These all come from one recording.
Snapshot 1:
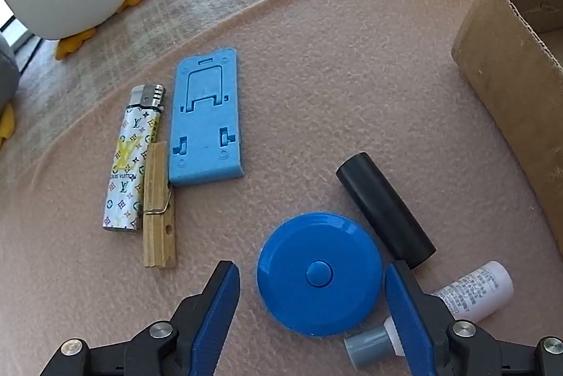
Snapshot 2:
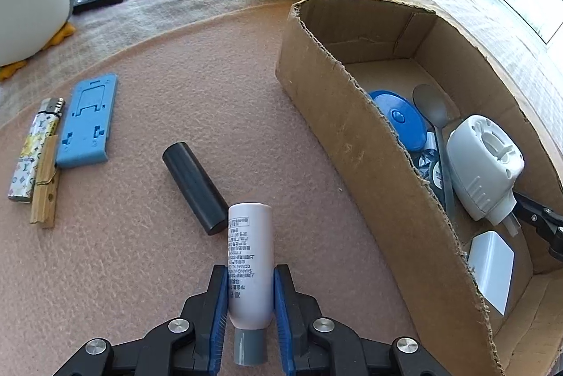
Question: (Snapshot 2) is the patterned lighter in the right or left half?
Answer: left

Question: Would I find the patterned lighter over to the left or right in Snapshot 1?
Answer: left

